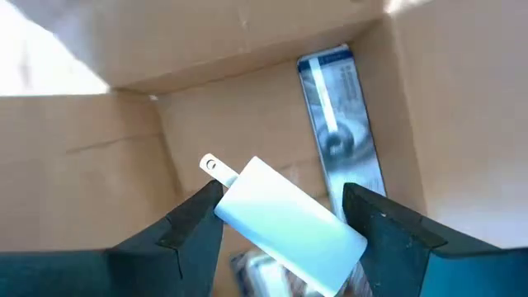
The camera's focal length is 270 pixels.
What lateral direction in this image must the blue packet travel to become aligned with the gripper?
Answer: left
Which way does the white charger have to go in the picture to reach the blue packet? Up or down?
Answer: up
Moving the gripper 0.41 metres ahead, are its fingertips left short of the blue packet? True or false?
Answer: false
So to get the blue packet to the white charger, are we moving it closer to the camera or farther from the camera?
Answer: closer
